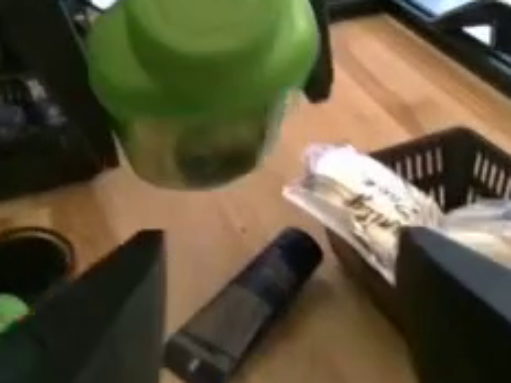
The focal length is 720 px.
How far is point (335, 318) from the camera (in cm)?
37.4
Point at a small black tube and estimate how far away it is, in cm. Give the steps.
Pixel: (208, 348)
Opposite edges: (185, 379), (300, 232)
Size in the image = sqrt((300 - 185)^2 + (379 - 232)^2) = 187 px
Physical size ≈ 9.9 cm
Distance from the camera = focal length * physical size / size in the image = 720 * 9.9 / 187 = 38.1 cm
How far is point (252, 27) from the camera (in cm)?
10.7
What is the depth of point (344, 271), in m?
0.405
